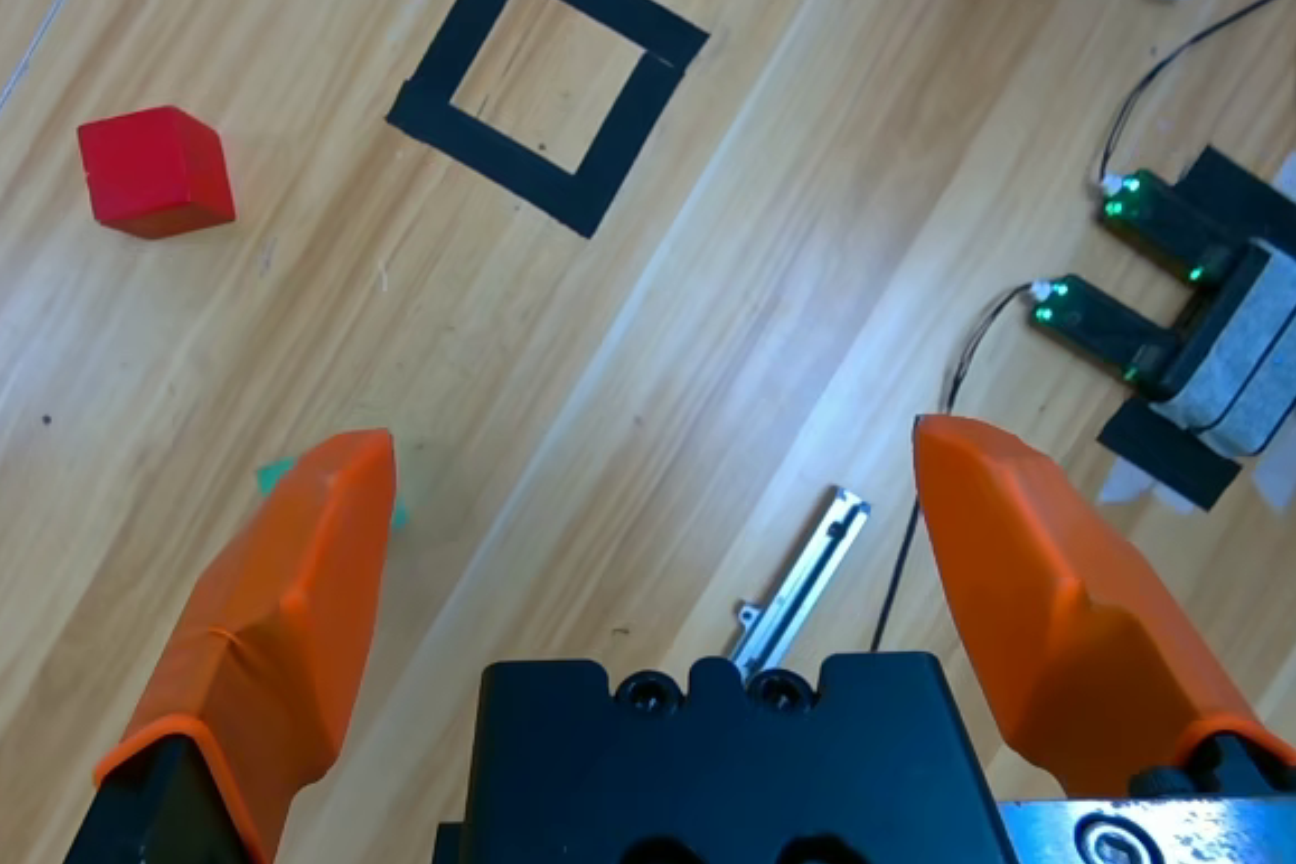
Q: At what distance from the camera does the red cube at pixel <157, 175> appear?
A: Approx. 13.5 in
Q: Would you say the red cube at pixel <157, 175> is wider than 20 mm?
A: Yes
